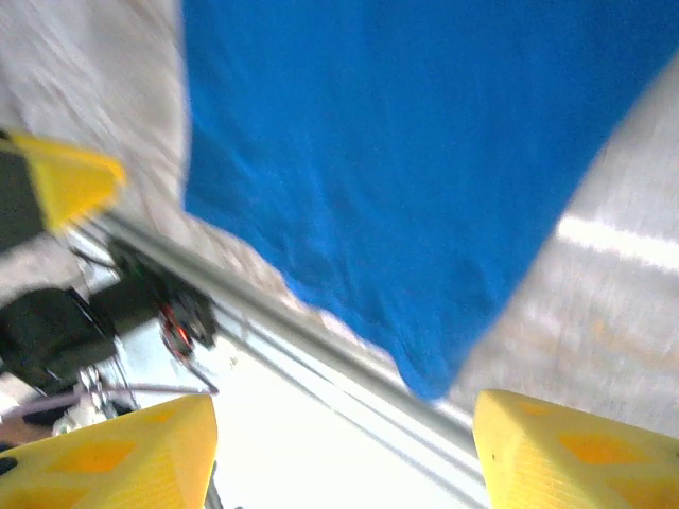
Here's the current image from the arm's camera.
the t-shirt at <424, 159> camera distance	17.1 cm.
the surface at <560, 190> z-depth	14.3 cm.
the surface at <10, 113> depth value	54.8 cm.
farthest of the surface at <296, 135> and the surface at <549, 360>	The surface at <296, 135>.
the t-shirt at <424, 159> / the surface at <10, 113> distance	62.6 cm.
